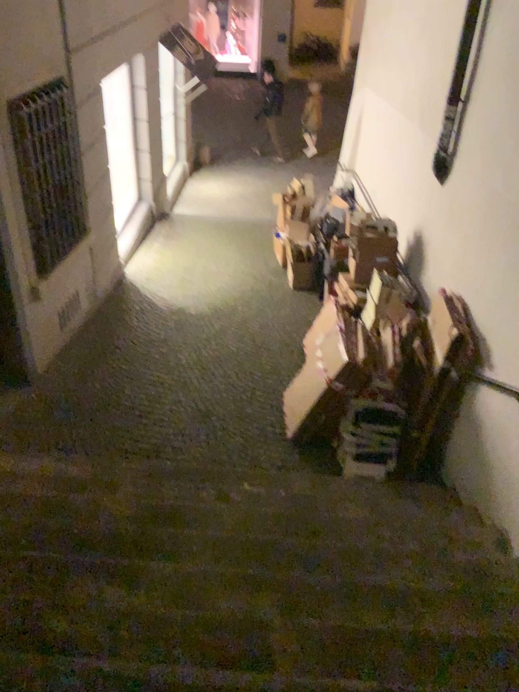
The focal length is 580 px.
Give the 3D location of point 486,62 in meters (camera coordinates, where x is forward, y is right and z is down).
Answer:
(3.72, 1.47, -1.79)

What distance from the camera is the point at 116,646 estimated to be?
7.00 feet

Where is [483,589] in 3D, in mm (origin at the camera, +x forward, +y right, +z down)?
(2688, 1052, 1171)

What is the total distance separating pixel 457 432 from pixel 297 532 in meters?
1.59

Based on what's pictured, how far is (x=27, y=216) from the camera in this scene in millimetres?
4324

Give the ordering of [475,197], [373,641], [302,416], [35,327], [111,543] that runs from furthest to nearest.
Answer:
[35,327], [302,416], [475,197], [111,543], [373,641]

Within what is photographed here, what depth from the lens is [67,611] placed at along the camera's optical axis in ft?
7.60

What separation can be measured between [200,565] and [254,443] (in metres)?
1.85

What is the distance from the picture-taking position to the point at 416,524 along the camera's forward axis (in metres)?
3.43

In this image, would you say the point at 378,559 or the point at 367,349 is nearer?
the point at 378,559

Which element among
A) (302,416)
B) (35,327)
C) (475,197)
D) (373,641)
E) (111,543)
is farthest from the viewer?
(35,327)

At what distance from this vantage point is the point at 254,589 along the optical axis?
2.56 metres

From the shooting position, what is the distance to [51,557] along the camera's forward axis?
108 inches

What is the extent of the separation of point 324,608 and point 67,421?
114 inches

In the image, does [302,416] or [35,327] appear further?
[35,327]

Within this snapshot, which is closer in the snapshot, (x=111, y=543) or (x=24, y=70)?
(x=111, y=543)

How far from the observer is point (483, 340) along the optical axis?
3719 mm

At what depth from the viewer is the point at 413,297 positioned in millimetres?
4859

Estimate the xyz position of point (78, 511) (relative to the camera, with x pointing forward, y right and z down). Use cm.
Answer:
(320, -100, 96)

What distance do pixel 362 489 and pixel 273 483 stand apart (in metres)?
0.63

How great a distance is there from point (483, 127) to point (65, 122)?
314cm

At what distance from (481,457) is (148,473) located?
7.11ft

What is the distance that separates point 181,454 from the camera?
14.0ft
